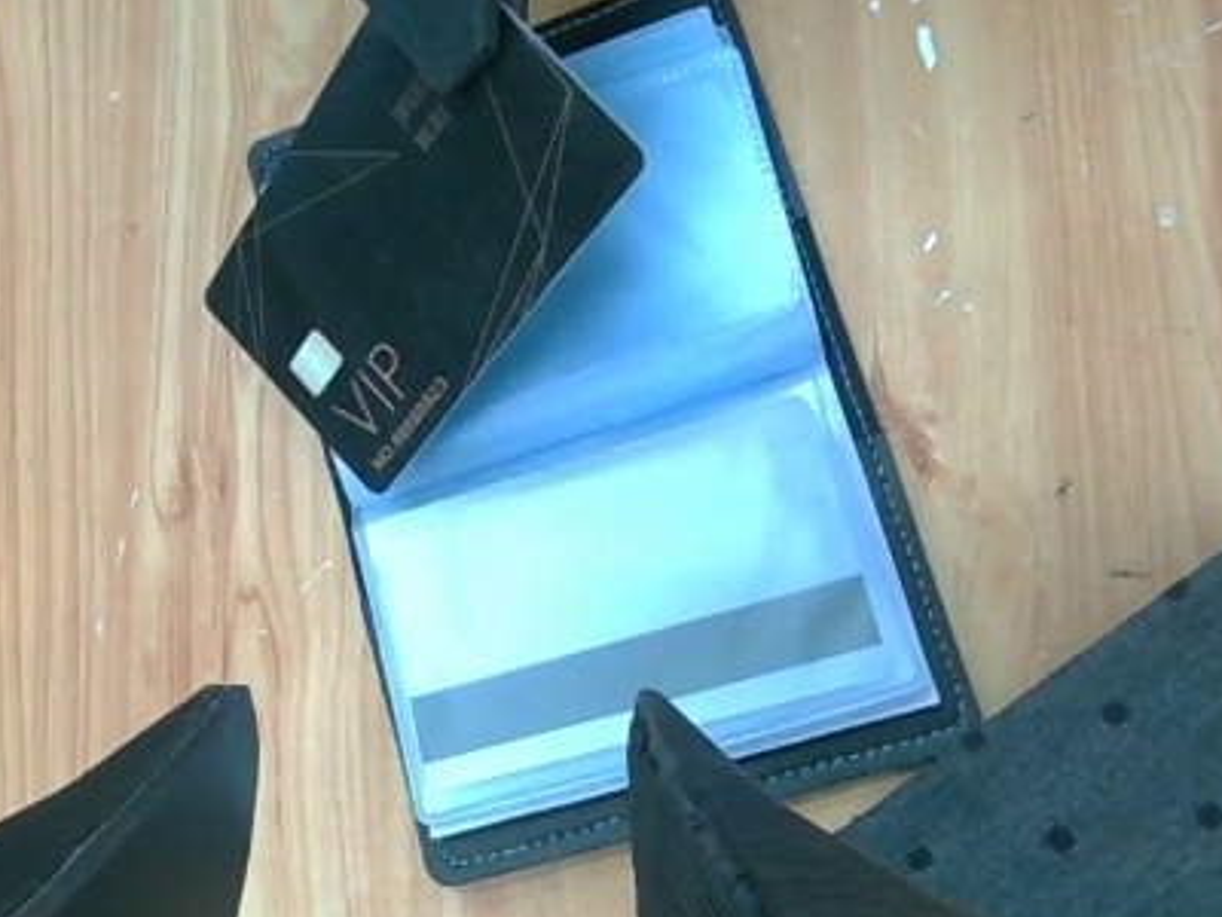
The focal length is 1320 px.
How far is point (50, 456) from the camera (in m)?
0.288
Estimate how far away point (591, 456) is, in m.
0.247
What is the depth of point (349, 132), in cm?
22.2
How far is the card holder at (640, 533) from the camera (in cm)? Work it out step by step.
Actual span ≈ 10.1 cm
Edges: (345, 519), (849, 349)
Span in the image = √((849 − 345)² + (519 − 349)²) = 532 px
Depth = focal length × actual span ÷ span in the image = 1320 × 10.1 ÷ 532 = 25.1 cm
